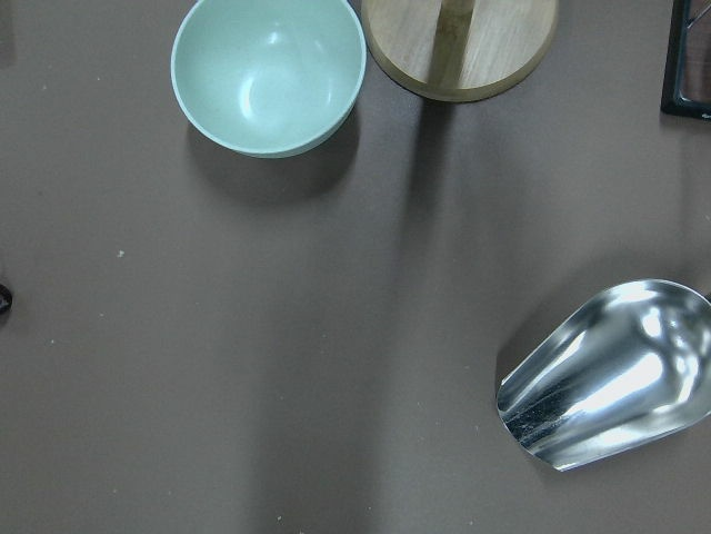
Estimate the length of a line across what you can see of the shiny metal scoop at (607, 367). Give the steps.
Real size ≈ 9.6 cm
Edge pixels: (584, 305), (637, 445)
Size in the image = sqrt((637 - 584)^2 + (445 - 305)^2) = 150 px
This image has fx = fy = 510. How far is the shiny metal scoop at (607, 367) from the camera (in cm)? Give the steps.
Distance = focal length * real size / size in the image = 510 * 9.6 / 150 = 32.6 cm
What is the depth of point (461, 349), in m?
0.367
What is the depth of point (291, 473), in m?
0.365
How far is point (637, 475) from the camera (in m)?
0.347
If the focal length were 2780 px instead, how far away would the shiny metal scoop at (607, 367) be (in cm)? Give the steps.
Distance = focal length * real size / size in the image = 2780 * 9.6 / 150 = 177.9 cm
